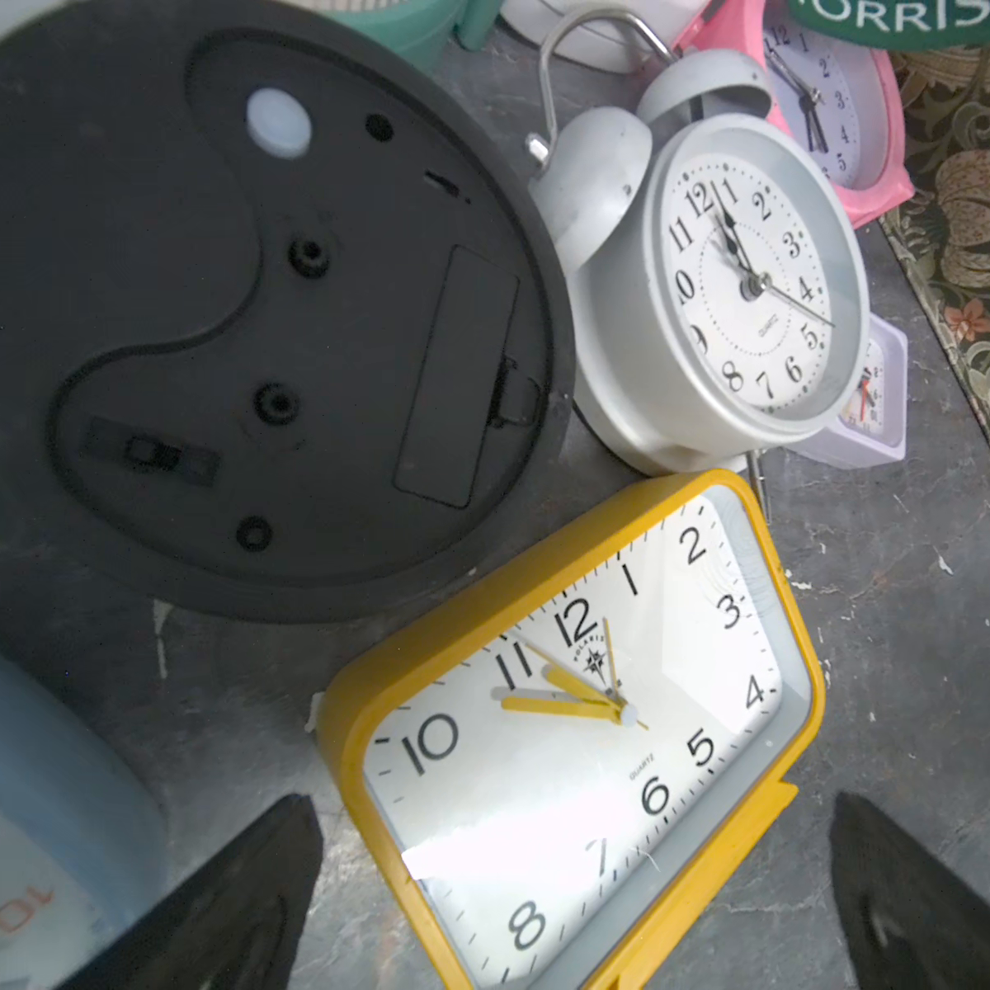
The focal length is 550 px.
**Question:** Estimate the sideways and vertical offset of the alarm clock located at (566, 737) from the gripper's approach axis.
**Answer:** 0.1 inches left, then 1.6 inches down.

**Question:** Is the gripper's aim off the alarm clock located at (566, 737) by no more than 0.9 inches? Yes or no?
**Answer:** no

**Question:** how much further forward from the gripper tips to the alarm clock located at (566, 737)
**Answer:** 2.0 inches forward.

